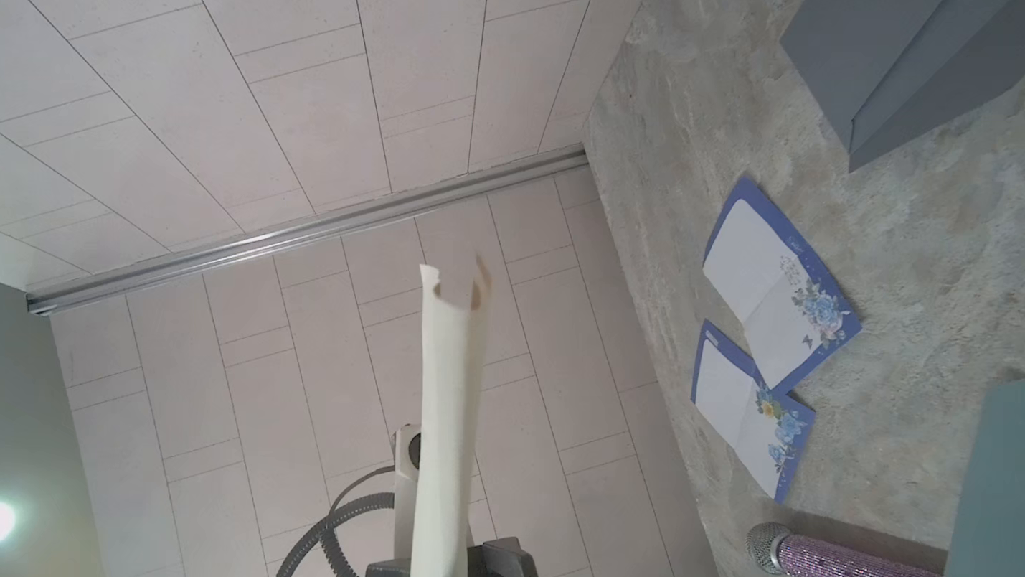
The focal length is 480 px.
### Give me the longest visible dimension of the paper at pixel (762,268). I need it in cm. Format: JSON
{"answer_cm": 17.0}

